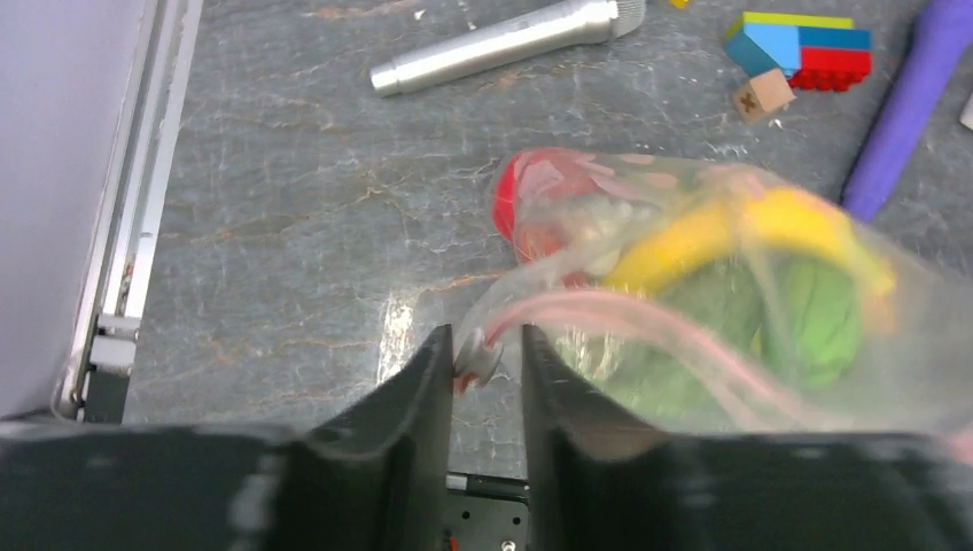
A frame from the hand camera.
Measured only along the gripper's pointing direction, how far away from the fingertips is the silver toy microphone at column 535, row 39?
325 mm.
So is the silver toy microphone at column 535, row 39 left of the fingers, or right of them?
Right.
